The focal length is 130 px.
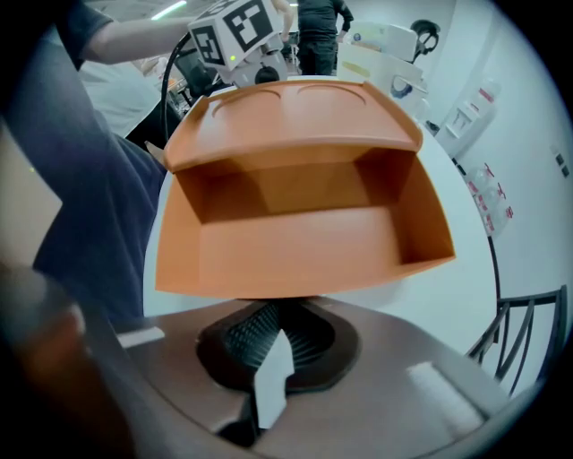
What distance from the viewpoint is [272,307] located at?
0.292 ft

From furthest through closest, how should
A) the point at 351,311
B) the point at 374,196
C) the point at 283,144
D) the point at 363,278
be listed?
the point at 374,196, the point at 363,278, the point at 283,144, the point at 351,311

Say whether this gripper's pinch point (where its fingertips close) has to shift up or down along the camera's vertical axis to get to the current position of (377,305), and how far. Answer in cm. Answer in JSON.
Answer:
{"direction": "down", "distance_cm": 2.2}

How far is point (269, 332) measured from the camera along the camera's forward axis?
8.8cm

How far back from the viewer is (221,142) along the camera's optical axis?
97 mm

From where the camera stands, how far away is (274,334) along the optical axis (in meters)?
0.095

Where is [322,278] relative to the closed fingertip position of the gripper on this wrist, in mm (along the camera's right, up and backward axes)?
(41, 5, -13)

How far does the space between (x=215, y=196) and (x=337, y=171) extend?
0.146 metres

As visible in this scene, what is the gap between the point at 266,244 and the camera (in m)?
0.129

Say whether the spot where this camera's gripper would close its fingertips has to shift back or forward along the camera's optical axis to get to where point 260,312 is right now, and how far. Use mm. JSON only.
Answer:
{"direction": "back", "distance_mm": 32}

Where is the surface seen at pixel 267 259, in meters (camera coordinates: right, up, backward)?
(-0.018, -0.031, -0.126)

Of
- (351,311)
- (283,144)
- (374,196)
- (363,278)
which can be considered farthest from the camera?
(374,196)

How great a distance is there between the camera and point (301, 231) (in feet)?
0.427

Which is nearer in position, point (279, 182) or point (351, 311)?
point (351, 311)

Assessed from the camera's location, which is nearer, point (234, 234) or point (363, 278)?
point (363, 278)

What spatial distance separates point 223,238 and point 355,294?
5.63 inches

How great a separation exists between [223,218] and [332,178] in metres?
0.129

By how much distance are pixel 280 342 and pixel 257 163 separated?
187 millimetres

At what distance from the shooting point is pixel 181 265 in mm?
118

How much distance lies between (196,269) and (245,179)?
0.387 ft

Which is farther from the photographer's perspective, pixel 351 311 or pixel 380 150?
pixel 380 150

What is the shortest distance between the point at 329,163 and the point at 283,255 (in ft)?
0.389

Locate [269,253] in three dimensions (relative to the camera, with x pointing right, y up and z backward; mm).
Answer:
(-16, -26, -127)

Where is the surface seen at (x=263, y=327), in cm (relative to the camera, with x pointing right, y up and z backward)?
(-1.5, -6.9, -7.9)

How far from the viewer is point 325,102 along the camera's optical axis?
4.33 inches

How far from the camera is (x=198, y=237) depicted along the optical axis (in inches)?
5.30

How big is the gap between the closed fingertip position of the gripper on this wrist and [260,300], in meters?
0.023
